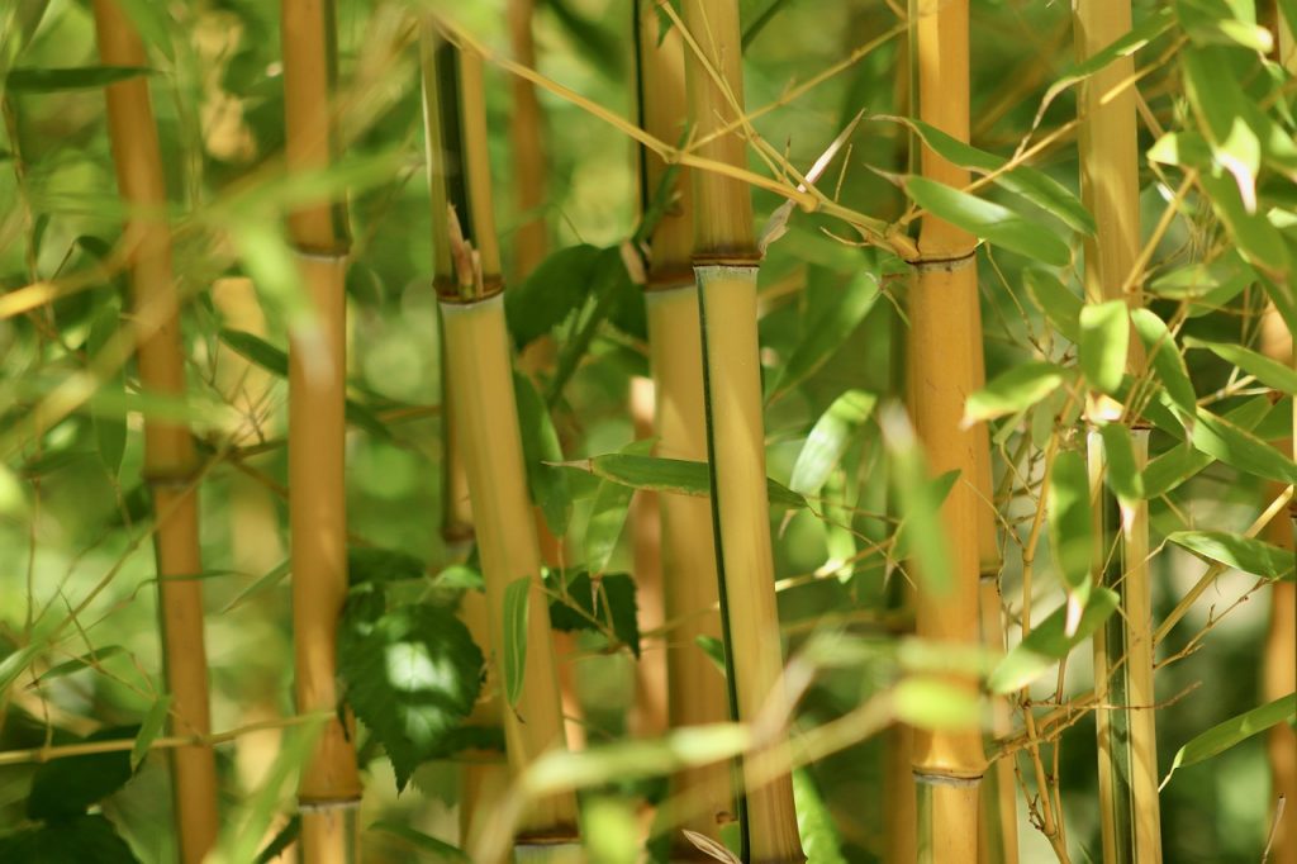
The camera sees the serrated green leaf @ (412,682) at a depth of 46.2 in.
The actual distance between the green leaf @ (671,476) and the bamboo leaf @ (1010,177) is close to 9.0 in.
The actual distance between pixel (1238,640) and the serrated green leaf @ (412,682) is close to 26.0 in.
From the lens, the bamboo leaf @ (1010,177) is about 39.3 in away.
The actual distance between pixel (941,74) and pixel (922,288) is close to 4.0 in.
